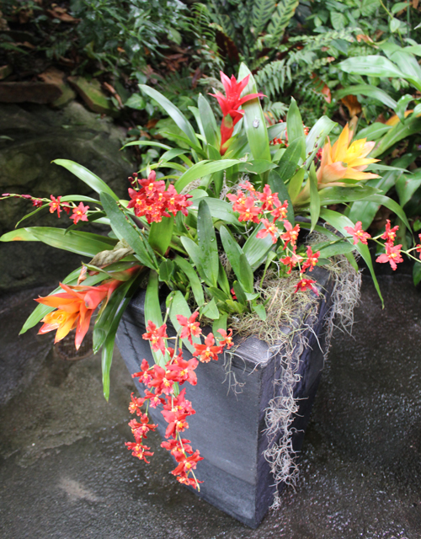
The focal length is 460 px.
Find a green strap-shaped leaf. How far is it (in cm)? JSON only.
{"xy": [64, 239], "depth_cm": 109.0}
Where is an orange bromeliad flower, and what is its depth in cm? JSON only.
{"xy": [74, 309], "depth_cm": 94.1}
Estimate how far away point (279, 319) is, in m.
1.089
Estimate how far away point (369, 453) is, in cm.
160.2
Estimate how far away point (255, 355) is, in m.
1.016
